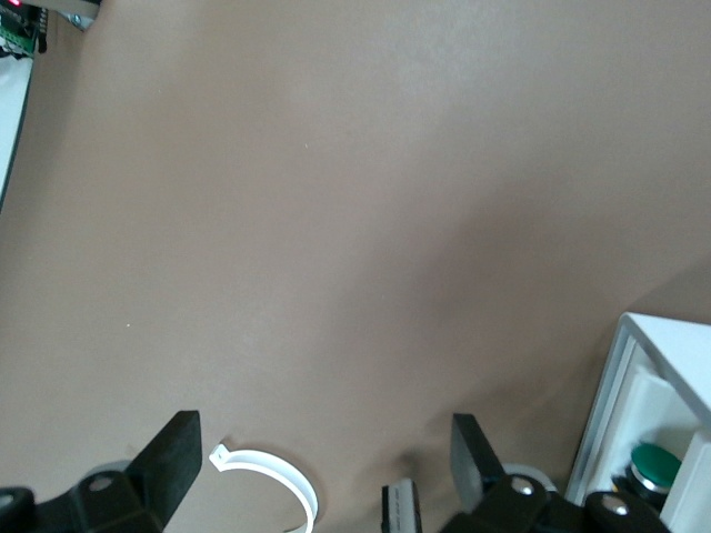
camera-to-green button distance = 39.5 cm.
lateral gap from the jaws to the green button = 28.9 cm right.
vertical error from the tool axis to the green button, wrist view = 14.8 cm down.
